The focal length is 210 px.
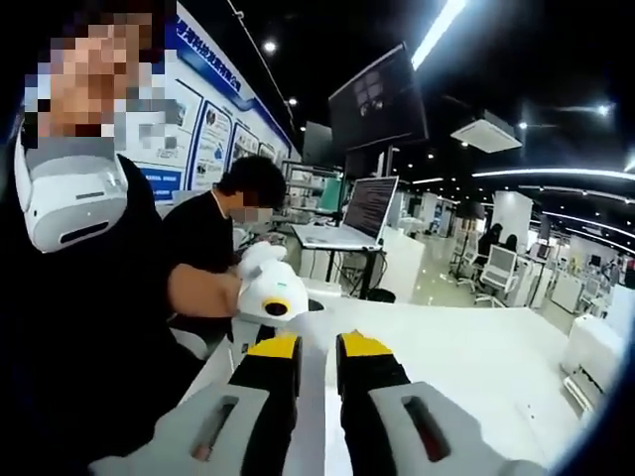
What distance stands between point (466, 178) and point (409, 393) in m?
5.961

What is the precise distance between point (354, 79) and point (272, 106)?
340.2cm

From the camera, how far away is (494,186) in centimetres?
399.9

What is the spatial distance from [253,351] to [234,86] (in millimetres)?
2909

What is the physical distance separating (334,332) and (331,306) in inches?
4.60

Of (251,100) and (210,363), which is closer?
(210,363)

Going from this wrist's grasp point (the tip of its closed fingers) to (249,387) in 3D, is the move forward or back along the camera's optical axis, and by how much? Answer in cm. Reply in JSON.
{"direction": "back", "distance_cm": 6.8}

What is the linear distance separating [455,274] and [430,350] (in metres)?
4.035

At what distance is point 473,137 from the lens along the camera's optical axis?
2.282 metres

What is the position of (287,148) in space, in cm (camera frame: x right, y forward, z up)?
(-78.5, 493.4, 237.9)

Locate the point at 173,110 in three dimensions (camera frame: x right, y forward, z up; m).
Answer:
(-1.194, 1.158, 1.080)

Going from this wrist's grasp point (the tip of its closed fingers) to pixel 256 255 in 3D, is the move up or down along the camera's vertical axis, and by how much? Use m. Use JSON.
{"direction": "up", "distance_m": 0.040}

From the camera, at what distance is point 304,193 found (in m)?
5.196

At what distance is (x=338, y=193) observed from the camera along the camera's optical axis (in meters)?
1.503

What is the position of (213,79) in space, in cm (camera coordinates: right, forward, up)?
(-108.3, 148.3, 168.2)

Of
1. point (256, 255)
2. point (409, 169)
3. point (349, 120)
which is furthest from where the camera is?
point (409, 169)

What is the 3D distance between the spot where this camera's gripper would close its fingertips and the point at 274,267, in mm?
102

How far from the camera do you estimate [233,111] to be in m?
2.137

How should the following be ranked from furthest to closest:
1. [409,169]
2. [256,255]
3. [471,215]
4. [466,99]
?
[409,169] > [471,215] > [466,99] > [256,255]

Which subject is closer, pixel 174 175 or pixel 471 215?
pixel 174 175

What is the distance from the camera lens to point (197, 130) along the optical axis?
1598mm

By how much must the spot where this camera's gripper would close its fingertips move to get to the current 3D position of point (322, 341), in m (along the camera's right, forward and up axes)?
(-0.001, 0.264, -0.149)

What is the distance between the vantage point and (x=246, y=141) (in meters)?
2.757

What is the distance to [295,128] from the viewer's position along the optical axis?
15.482 feet

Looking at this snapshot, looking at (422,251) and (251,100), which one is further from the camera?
(251,100)

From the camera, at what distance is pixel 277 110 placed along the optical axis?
3605 mm

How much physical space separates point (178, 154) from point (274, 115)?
2.768 m
